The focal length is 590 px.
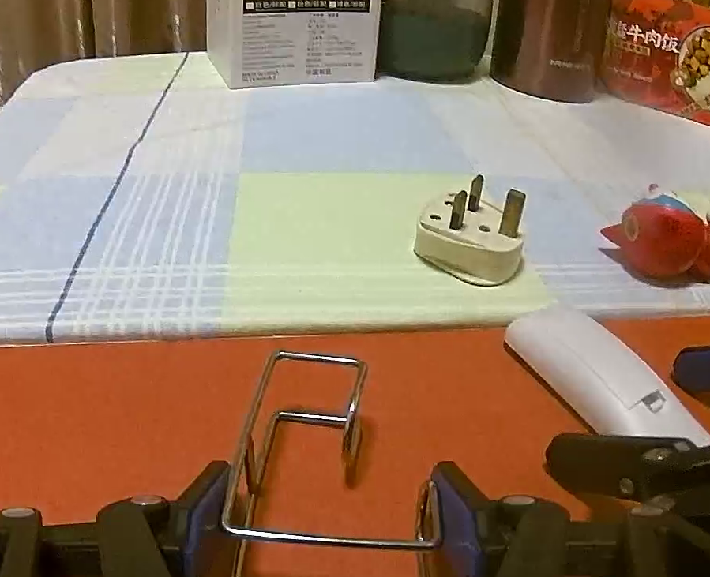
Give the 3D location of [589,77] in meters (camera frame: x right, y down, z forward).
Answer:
(0.230, -0.210, 0.523)

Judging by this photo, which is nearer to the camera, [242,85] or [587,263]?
[587,263]

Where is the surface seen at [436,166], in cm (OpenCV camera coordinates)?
(5.1, -7.7, 36.7)

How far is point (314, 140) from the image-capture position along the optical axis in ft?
1.27

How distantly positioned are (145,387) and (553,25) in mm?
481

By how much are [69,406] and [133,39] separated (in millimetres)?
1269

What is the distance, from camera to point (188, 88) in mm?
471

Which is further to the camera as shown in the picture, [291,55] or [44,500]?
[291,55]

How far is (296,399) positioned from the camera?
0.665 feet

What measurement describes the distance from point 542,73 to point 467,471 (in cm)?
44.9

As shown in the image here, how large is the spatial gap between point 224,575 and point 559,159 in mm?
361

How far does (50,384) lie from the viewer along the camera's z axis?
0.20 metres

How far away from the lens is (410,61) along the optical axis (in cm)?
51.3

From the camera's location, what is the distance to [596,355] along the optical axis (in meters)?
0.21

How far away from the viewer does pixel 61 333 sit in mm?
218

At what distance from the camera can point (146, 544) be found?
0.270 feet

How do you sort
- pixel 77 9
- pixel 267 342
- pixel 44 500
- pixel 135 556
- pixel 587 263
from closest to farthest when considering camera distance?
pixel 135 556 < pixel 44 500 < pixel 267 342 < pixel 587 263 < pixel 77 9

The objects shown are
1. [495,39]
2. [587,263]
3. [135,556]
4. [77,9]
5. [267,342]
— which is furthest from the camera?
[77,9]

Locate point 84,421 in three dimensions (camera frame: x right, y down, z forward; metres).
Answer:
(-0.093, 0.045, 0.184)

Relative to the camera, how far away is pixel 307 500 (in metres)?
0.17

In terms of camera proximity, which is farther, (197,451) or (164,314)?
(164,314)

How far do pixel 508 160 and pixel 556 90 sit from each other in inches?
7.34

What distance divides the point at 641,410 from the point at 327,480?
0.11 meters
